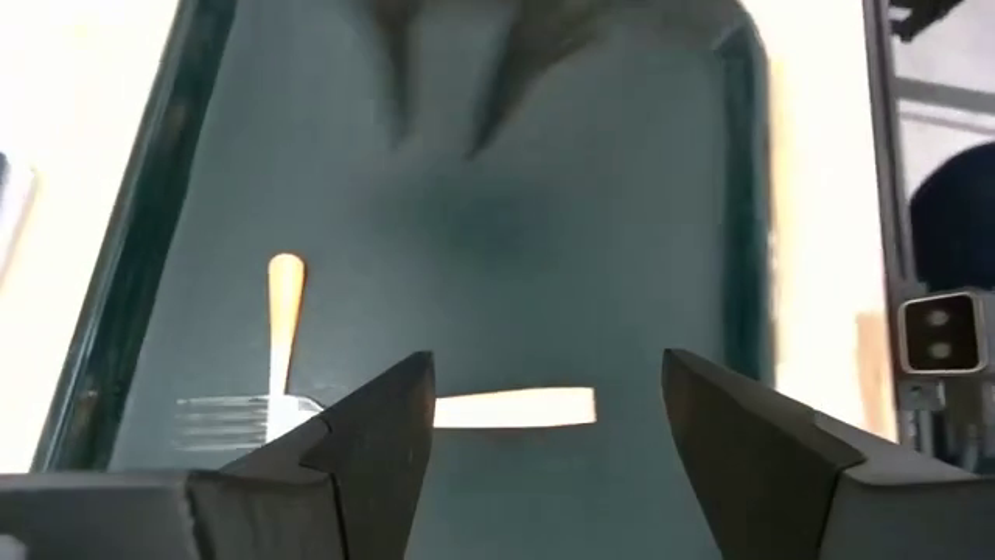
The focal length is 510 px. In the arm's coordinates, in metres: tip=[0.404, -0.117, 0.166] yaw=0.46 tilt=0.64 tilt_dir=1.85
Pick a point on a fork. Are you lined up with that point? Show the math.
Fork: pixel (513, 408)
Going straight down, the gripper lands at: (483, 405)
Gap right in the image ≈ 0.016 m
Gap up in the image ≈ -0.001 m
Image right, in the arm's axes = (cos(yaw), sin(yaw)) = (cos(0.46), sin(0.46)) = (0.896, 0.444)
Image up, in the arm's axes = (-sin(yaw), cos(yaw)) = (-0.444, 0.896)
Move = gap right × image right + gap up × image up = 0.016 × (0.896, 0.444) + (-0.001) × (-0.444, 0.896) = (0.015, 0.006) m
Target = tip + move = (0.404, -0.117) + (0.015, 0.006) = (0.419, -0.111) m
Distance to move = √(0.015² + 0.006²) = 0.016 m
Lined up (within 0.02 m)? 0.016 < 0.02, so yes
